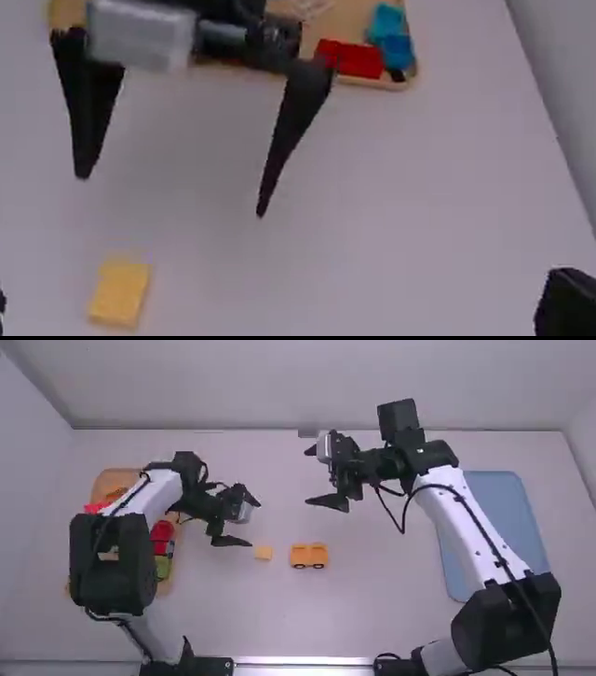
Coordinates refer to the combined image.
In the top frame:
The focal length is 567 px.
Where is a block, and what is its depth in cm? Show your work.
Pixel: (118, 296)
Opposite edges: (110, 325), (129, 260)
Size in the image = √((129 - 110)² + (325 - 260)²) = 68 px
True size ≈ 4.4 cm
Depth = focal length × true size / size in the image = 567 × 4.4 / 68 = 36.7 cm
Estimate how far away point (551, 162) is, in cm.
56.9
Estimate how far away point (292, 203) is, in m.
0.471
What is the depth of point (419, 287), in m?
0.447
